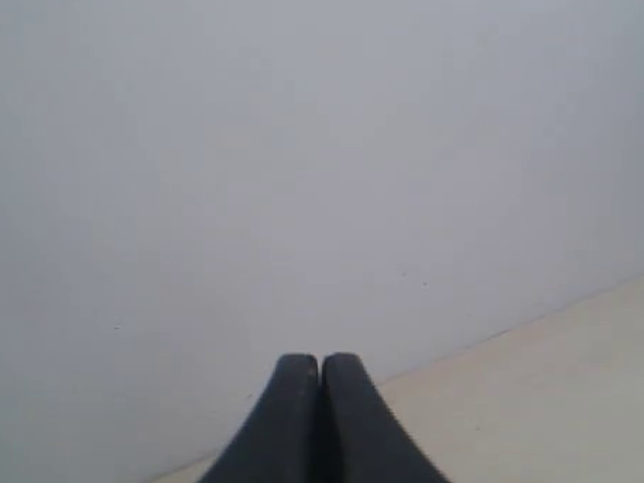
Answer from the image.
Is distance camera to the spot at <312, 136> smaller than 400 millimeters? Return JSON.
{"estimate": false}

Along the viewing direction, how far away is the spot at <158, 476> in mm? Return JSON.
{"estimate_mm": 696}

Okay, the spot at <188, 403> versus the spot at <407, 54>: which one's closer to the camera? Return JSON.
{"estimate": "spot at <407, 54>"}

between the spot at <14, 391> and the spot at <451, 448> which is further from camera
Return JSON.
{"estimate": "spot at <14, 391>"}

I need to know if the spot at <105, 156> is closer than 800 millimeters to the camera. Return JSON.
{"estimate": true}

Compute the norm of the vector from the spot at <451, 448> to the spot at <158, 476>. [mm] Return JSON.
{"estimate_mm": 304}

